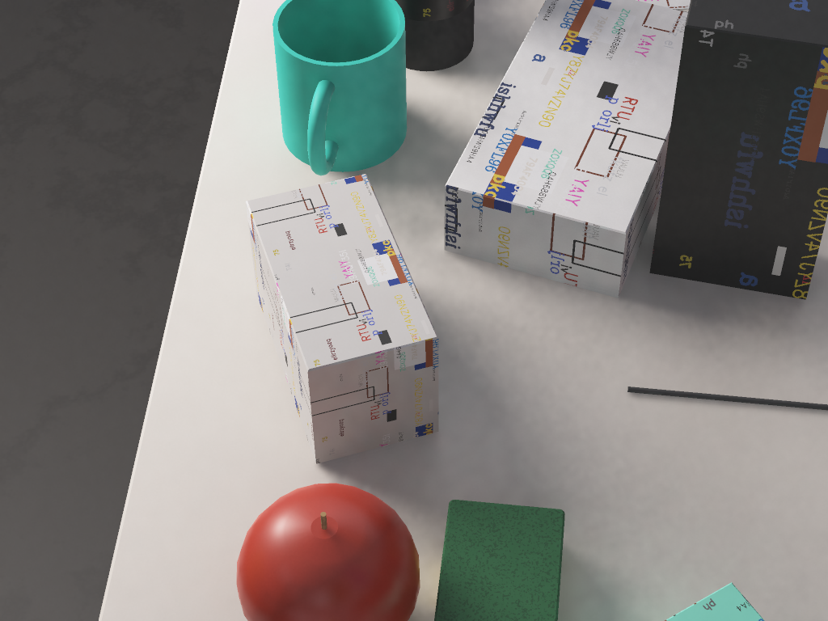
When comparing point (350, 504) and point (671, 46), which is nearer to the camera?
point (350, 504)

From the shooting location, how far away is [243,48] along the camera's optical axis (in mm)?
1065

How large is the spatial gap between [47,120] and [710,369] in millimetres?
1304

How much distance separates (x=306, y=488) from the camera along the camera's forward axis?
2.474 feet

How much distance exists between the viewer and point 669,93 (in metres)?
0.954

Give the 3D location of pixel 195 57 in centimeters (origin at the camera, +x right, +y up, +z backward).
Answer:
(-27.6, 32.0, -208.7)

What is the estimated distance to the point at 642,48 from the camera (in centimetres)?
98.1

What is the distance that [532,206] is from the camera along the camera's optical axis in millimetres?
894

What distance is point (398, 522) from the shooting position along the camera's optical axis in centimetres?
74.7

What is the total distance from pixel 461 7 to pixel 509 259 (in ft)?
0.608

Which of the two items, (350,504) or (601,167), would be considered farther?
(601,167)

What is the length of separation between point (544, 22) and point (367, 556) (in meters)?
0.406

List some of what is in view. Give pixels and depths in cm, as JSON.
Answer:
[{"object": "mug", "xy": [341, 94], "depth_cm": 94.3}]

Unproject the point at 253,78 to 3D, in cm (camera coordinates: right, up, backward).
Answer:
(-10.2, 14.7, -104.6)

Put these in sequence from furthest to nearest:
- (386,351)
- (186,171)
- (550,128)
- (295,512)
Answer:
(186,171) → (550,128) → (386,351) → (295,512)

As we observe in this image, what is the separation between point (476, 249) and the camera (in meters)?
0.933

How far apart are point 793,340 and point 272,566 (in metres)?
0.334

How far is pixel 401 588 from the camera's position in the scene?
28.82 inches
